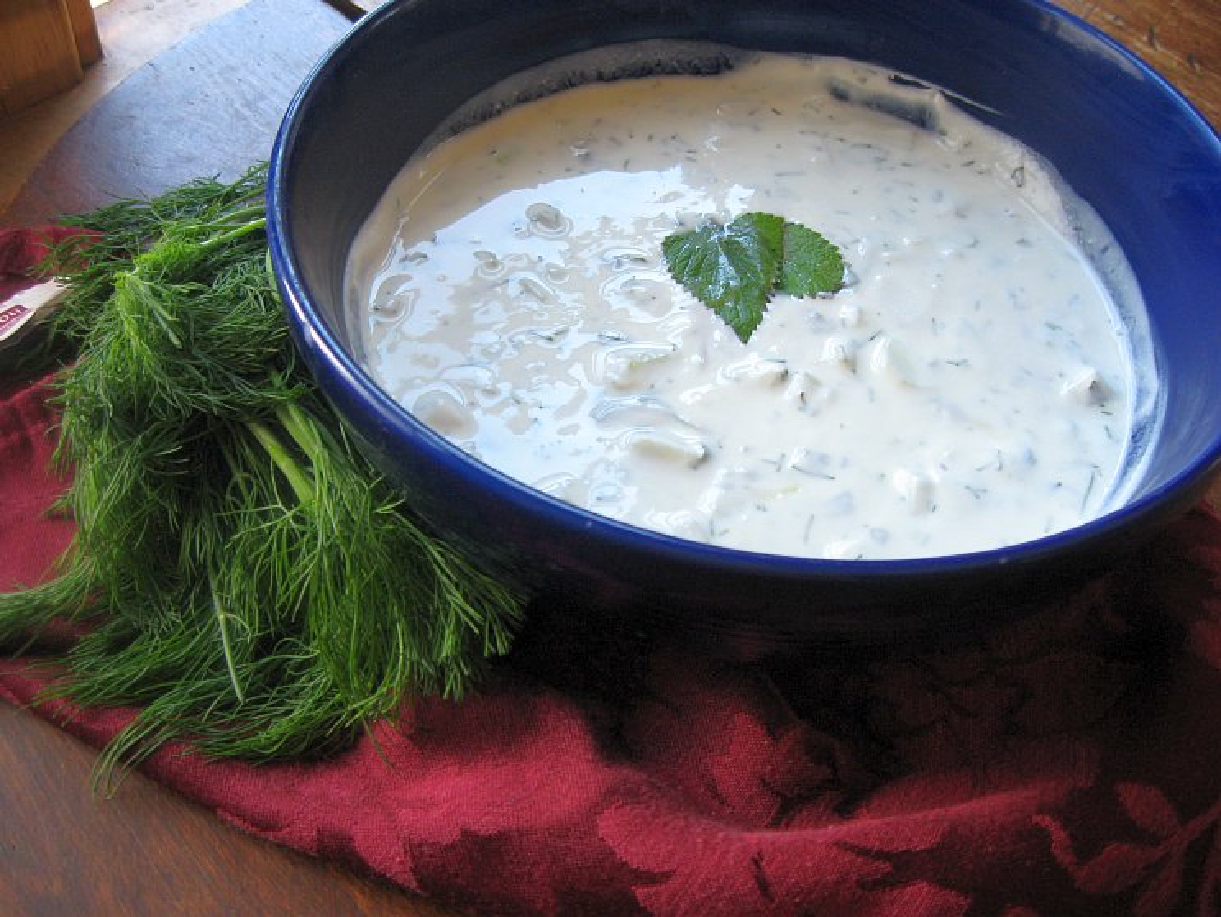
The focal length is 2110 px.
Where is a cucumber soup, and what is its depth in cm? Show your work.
Position in the image: (819, 384)
Edge pixels: (353, 246), (1141, 384)
Size in the image = √((1141 − 353)² + (384 − 246)²) = 800 px
Real size ≈ 22.4 cm
Distance from the camera = focal length × real size / size in the image = 2110 × 22.4 / 800 = 59.1 cm
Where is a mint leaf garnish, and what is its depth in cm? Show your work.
Position in the image: (752, 266)
Edge pixels: (667, 266), (842, 263)
Size in the image = √((842 − 667)² + (266 − 263)²) = 175 px
Real size ≈ 5.0 cm
Distance from the camera = focal length × real size / size in the image = 2110 × 5.0 / 175 = 60.3 cm
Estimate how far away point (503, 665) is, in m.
0.55
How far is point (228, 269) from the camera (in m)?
0.60
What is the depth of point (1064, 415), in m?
0.58
